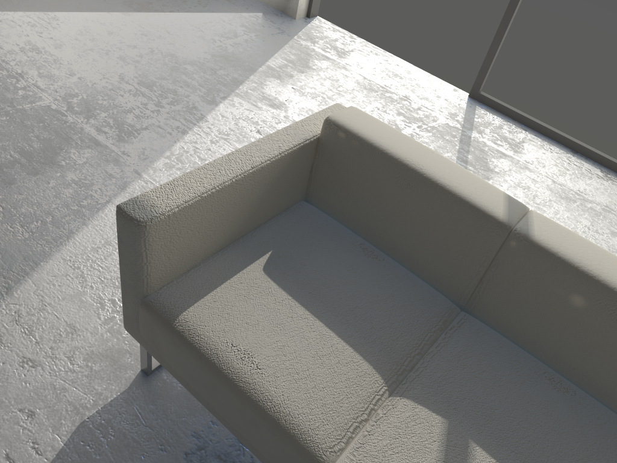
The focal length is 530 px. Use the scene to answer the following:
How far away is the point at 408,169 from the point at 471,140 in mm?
1654

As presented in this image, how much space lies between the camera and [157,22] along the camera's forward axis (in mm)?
3153

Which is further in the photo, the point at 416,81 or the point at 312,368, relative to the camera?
the point at 416,81

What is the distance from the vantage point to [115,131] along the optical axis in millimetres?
2307

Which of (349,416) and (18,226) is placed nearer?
(349,416)

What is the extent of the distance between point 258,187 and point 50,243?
85cm

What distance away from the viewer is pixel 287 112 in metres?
2.69

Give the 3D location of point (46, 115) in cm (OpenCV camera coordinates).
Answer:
(-113, -50, 229)

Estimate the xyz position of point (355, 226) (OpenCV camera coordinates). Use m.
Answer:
(0.14, -0.01, 1.54)

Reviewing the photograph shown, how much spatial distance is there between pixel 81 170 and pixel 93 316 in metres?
0.71

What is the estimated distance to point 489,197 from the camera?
4.29 feet

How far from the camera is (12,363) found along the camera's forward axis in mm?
1459

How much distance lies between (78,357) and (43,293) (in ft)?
0.87

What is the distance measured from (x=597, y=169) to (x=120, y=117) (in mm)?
2446

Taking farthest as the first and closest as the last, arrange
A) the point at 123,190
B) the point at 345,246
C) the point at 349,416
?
the point at 123,190 → the point at 345,246 → the point at 349,416

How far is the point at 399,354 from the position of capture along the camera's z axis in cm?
126

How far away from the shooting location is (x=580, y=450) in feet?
3.80

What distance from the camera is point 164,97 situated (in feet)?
8.44

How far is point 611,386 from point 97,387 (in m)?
1.30

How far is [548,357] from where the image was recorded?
132cm

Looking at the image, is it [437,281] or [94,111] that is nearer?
[437,281]

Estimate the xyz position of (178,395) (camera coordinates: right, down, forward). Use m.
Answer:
(-0.36, 0.45, 1.48)

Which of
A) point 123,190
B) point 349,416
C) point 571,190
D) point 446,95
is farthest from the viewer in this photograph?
point 446,95
